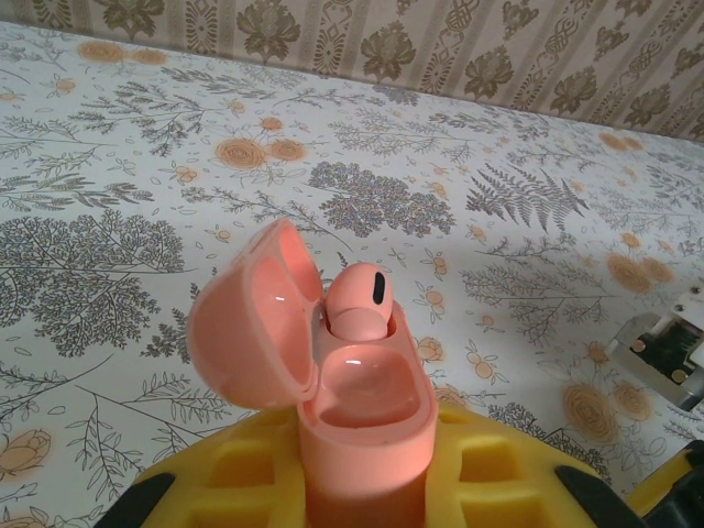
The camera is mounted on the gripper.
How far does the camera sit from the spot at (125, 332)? 9.4 in
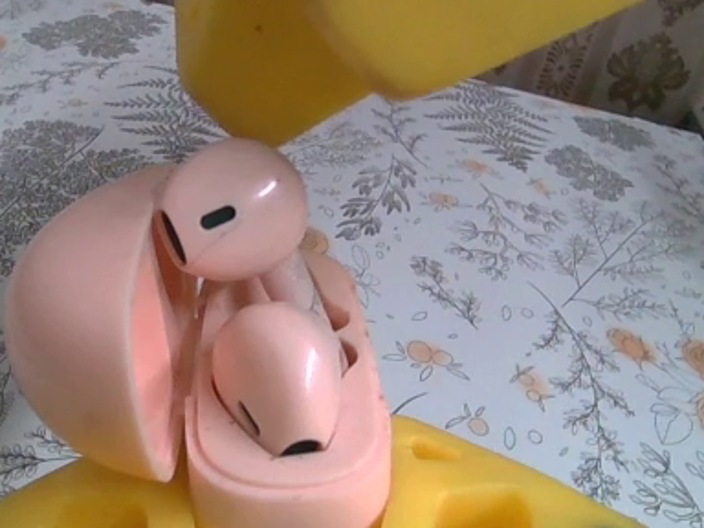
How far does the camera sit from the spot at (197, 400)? 2.8 in
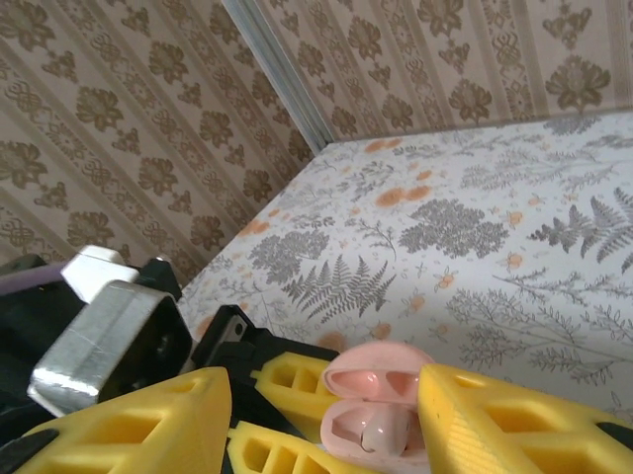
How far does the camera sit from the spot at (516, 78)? 20.0 in
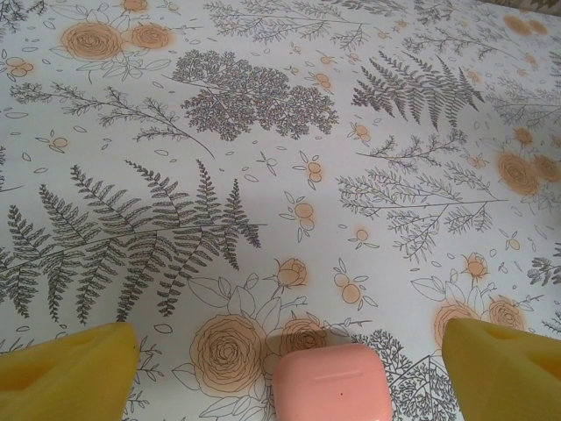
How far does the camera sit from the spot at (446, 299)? 8.9 in
